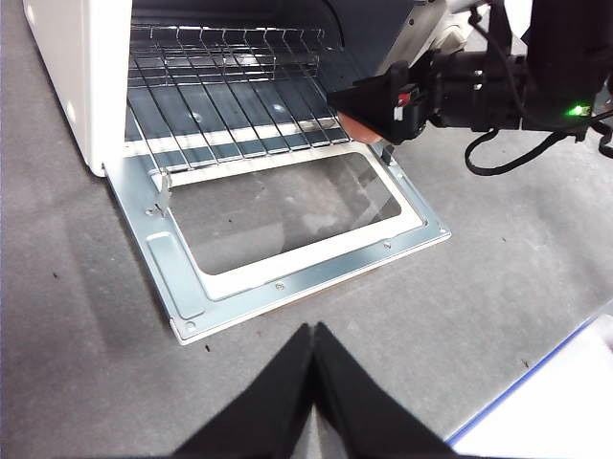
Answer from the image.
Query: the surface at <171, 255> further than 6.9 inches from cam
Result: yep
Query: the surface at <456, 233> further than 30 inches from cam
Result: nope
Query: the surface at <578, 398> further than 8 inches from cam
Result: yep
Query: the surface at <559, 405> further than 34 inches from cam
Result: nope
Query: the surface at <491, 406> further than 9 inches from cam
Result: yep
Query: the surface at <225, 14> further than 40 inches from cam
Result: nope
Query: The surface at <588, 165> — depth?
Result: 29.8 inches
